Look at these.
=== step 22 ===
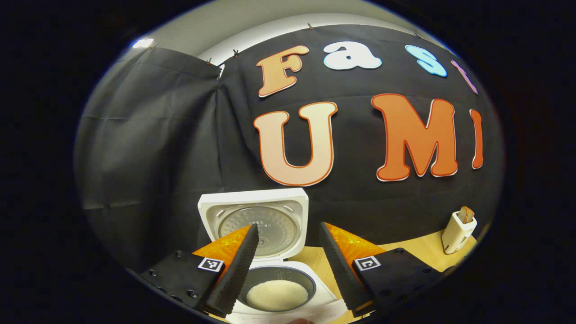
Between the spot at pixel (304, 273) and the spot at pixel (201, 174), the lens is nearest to the spot at pixel (304, 273).
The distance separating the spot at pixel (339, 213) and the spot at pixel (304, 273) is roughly 27.6 centimetres.
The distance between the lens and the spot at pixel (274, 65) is 55.3 centimetres.
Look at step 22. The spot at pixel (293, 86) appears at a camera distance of 50.0 centimetres.
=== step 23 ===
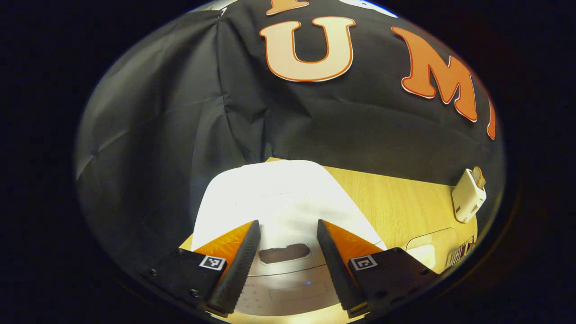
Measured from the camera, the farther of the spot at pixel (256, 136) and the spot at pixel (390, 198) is the spot at pixel (256, 136).
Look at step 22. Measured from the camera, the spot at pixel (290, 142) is 52.1 centimetres away.
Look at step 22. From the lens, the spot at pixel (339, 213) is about 47.9 centimetres away.
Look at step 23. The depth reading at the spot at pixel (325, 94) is 28.5 centimetres.
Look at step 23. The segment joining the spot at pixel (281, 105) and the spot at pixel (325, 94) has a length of 13.9 centimetres.
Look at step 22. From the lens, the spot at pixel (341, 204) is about 46.8 centimetres away.
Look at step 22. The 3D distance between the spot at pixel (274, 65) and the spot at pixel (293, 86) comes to 23.1 centimetres.
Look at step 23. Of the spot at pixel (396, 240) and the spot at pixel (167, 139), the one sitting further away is the spot at pixel (167, 139).
